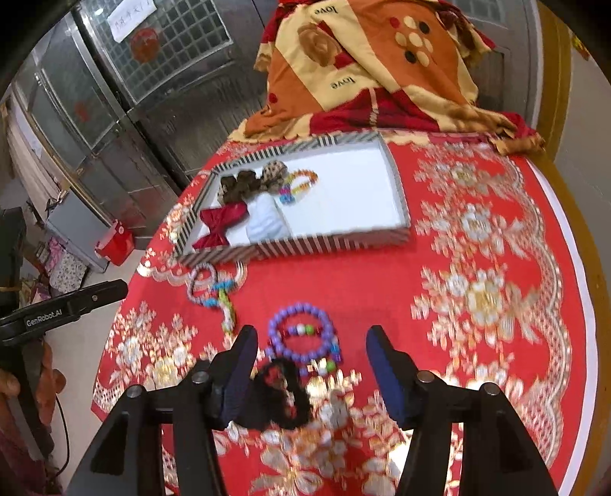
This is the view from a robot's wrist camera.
Find out if the surface at (x=298, y=319) is farther than 40 centimetres from the camera
A) Yes
B) No
B
Find out if the surface at (x=447, y=367) is farther than 40 centimetres from the camera
A) Yes
B) No
B
Find out if the surface at (x=197, y=176) is farther than 80 centimetres from the camera
A) Yes
B) No
B
Find out if the surface at (x=327, y=318) is farther than 10 centimetres from the camera
A) No
B) Yes
B
Find out if the surface at (x=149, y=357) is farther than 18 centimetres from the camera
A) No
B) Yes
B
Find out if the surface at (x=480, y=181) is farther than 20 centimetres from the camera
A) No
B) Yes
B
Compute the depth of the surface at (x=162, y=135) in camera coordinates.
A) 94.1 centimetres
B) 174.8 centimetres
A
distance from the surface at (x=480, y=181) to the surface at (x=327, y=318)?
A) 32.0 centimetres
B) 15.8 centimetres
A
